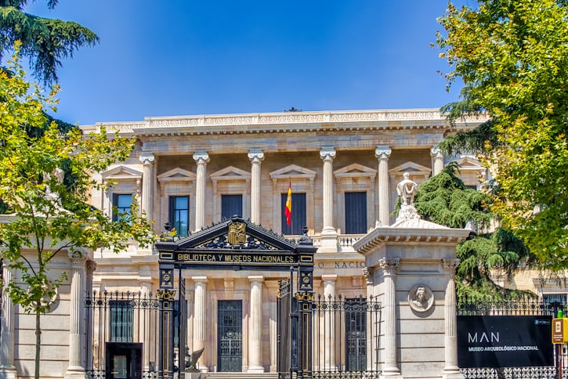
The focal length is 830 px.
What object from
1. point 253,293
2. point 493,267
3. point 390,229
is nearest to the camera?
point 390,229

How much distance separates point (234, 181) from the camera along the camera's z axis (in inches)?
1842

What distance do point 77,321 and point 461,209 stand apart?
570 inches

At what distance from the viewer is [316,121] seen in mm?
44475

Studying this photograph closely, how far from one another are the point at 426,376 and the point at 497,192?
7402 mm

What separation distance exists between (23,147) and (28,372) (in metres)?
5.41

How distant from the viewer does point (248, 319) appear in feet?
140

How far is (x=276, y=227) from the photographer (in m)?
45.9

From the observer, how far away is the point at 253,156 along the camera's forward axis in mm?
44938

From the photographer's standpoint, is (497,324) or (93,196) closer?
(497,324)

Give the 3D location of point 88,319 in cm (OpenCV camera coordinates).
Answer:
(-438, 291, 1861)

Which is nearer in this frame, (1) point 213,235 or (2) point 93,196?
(1) point 213,235

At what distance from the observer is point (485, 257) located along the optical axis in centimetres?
2643

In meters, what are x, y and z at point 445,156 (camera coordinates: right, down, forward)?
(8.49, -1.76, 43.87)

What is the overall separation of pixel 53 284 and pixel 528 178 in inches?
410

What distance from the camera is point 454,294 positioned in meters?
18.6

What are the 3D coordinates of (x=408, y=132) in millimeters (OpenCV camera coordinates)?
(6643, -3034, 44375)

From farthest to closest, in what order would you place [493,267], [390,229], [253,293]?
1. [253,293]
2. [493,267]
3. [390,229]

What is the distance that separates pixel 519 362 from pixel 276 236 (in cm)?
637

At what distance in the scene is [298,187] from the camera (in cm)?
4656

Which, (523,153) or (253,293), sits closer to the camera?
(523,153)

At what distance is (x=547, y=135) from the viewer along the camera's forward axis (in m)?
18.2

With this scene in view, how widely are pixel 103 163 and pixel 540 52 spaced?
1008 cm
